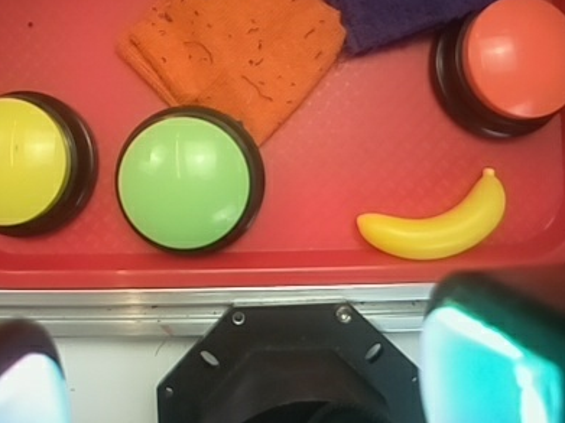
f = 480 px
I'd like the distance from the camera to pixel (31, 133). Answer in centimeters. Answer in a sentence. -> Its depth is about 25.4 cm.
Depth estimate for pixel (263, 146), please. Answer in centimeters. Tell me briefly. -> Looks like 29.0 cm.
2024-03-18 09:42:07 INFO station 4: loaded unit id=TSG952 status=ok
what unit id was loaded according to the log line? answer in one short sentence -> the unit id loaded was TSG952.
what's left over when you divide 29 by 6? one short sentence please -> the remainder is 5.
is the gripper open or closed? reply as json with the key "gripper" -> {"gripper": "open"}
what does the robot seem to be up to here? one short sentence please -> it seems to be handling or sorting the things on a tray, though the exact task isn't clear.
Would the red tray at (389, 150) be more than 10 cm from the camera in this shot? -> yes
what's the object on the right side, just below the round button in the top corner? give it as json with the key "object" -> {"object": "toy banana"}
